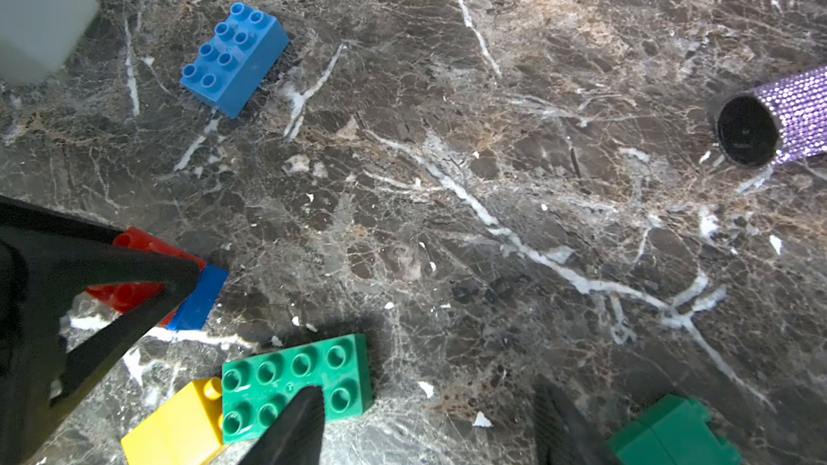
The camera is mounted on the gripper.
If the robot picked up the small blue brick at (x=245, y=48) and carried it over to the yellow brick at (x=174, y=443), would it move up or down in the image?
down

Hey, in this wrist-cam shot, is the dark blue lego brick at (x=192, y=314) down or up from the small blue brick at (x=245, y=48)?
down

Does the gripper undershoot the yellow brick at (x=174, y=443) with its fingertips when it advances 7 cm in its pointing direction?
no

